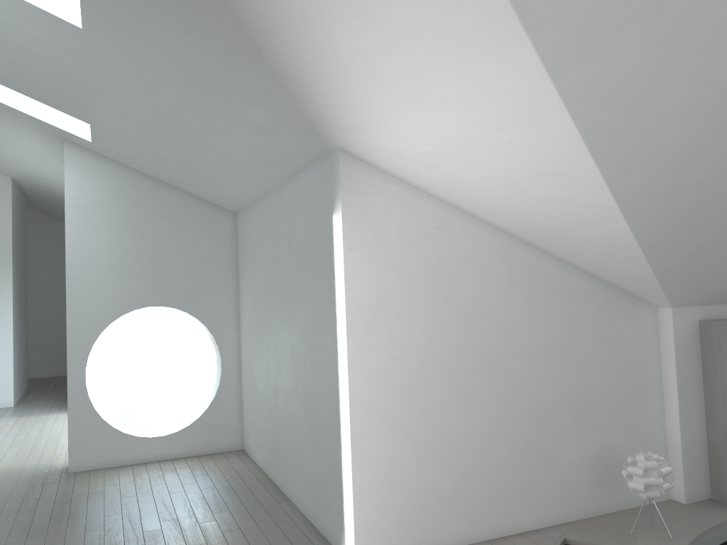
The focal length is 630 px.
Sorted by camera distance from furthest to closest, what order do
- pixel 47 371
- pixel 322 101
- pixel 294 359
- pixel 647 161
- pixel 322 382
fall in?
pixel 47 371, pixel 294 359, pixel 322 382, pixel 322 101, pixel 647 161

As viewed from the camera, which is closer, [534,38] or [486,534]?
[534,38]

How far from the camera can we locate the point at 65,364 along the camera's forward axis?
1442 cm

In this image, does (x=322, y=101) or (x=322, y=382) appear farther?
(x=322, y=382)

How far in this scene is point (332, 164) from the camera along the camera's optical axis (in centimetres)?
411

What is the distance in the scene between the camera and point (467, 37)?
2.40 metres

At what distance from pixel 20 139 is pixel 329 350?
5.19m

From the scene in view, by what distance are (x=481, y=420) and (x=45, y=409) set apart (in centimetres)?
839

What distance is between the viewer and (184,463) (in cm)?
644

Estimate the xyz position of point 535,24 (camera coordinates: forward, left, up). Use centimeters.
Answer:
(223, -61, 81)

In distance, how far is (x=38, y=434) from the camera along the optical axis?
26.8ft

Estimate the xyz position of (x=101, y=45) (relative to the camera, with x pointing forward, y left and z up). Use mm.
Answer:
(3735, 1557, 1234)

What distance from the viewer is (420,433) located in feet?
13.4

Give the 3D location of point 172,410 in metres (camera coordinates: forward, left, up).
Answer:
(9.49, 2.88, -2.37)

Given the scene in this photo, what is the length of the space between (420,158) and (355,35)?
1.16 meters

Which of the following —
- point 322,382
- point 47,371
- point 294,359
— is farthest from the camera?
point 47,371

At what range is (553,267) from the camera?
4.57 meters

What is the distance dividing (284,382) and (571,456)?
7.63ft

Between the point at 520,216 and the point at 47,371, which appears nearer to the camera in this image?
the point at 520,216

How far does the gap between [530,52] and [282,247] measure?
3.27 meters

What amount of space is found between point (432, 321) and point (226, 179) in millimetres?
2588

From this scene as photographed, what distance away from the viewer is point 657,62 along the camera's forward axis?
2.55 meters

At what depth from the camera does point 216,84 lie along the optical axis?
3.70 meters
